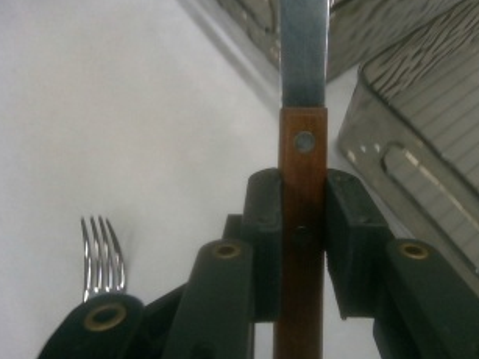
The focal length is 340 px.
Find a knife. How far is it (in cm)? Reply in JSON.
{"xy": [300, 208], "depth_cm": 8.6}
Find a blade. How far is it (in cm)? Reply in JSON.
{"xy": [297, 99], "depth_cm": 8.6}
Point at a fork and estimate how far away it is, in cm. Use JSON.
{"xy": [105, 280], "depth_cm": 19.9}
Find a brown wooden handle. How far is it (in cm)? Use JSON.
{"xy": [301, 149], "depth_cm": 8.5}
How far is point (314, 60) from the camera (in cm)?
8.4
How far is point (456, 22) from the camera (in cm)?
19.0
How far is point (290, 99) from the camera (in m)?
0.086
